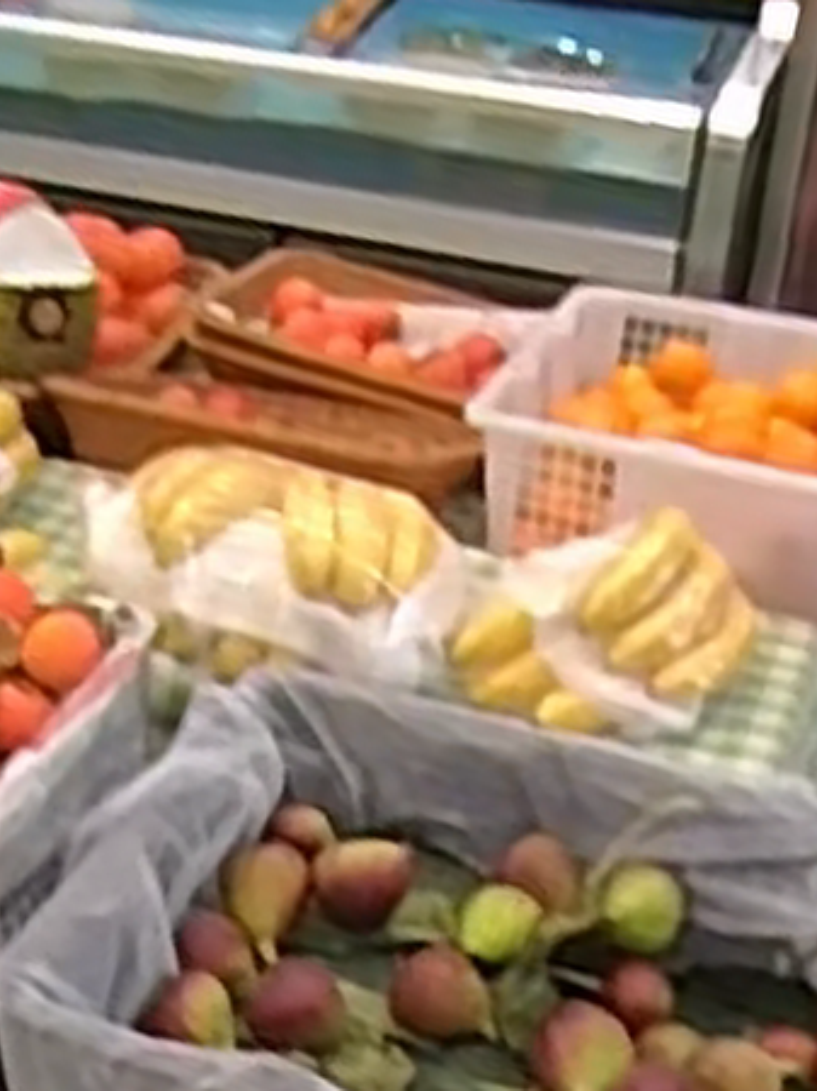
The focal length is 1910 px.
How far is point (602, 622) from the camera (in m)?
1.220
